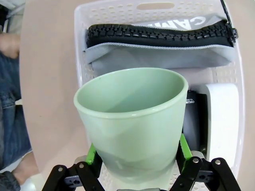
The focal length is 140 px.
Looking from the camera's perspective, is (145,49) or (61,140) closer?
(145,49)

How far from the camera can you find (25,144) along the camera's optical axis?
31.3 centimetres

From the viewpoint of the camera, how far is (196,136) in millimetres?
185

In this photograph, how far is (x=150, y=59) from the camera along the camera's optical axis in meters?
0.17

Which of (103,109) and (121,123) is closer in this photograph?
(121,123)

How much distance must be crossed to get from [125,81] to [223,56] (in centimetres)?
12.1

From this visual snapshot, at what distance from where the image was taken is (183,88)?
0.09 meters

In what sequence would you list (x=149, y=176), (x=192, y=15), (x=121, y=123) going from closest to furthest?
(x=121, y=123)
(x=149, y=176)
(x=192, y=15)

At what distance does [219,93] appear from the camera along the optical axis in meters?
0.16

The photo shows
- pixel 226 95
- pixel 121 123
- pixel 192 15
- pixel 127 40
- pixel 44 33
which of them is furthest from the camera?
pixel 44 33

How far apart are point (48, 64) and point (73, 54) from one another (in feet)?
0.18

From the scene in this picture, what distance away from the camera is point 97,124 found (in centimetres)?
8.5

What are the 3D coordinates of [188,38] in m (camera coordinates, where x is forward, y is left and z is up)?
(0.127, -0.061, 0.059)

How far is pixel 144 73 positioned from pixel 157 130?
0.246ft

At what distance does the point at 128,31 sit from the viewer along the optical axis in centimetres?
13.1

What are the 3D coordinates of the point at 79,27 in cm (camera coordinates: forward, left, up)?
(16.1, 6.1, 8.9)

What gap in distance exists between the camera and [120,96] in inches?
5.92

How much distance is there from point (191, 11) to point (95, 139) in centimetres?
21.7

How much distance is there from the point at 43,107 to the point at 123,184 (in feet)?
0.70

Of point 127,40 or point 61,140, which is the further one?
point 61,140

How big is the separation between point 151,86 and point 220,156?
0.468 ft

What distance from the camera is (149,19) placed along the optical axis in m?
0.20

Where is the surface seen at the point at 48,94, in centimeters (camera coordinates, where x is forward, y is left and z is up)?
(24.5, 14.8, 0.6)
